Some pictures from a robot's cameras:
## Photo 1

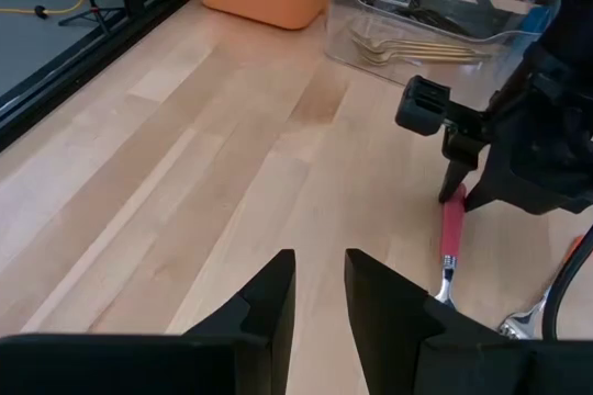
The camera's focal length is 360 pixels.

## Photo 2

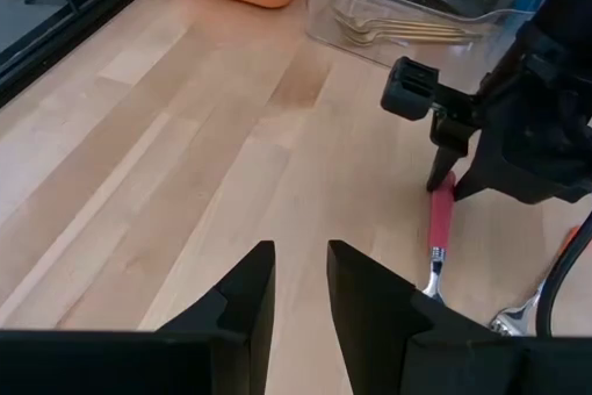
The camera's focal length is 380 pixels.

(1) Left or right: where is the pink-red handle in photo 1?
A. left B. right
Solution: B
